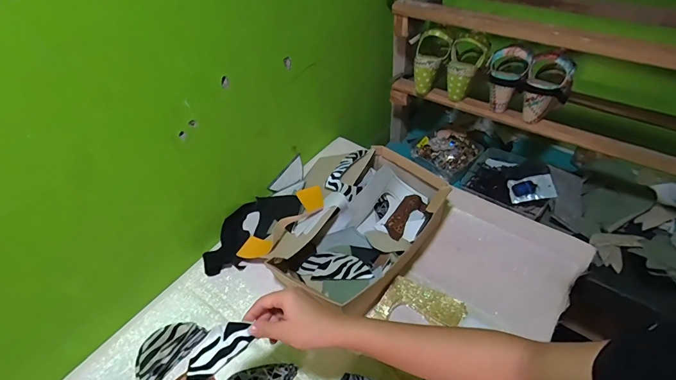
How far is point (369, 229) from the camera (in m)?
0.65
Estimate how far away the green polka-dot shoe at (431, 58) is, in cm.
86.2
